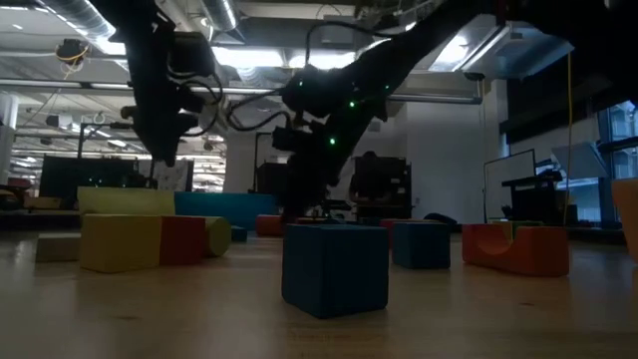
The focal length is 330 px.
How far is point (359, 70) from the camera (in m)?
0.444
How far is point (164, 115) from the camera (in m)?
0.485
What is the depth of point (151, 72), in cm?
51.1
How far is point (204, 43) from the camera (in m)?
0.560
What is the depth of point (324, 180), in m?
0.393
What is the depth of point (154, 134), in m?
0.512
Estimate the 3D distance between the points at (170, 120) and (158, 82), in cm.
8.4
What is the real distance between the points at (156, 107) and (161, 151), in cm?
7.2
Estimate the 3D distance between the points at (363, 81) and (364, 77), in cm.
1.1
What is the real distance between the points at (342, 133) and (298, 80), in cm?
10.6
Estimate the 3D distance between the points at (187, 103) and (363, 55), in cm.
31.5
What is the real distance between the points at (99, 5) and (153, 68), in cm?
11.6
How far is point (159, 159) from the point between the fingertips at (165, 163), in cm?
2.2
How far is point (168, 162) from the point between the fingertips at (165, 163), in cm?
3.0
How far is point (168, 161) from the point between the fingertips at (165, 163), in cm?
3.1
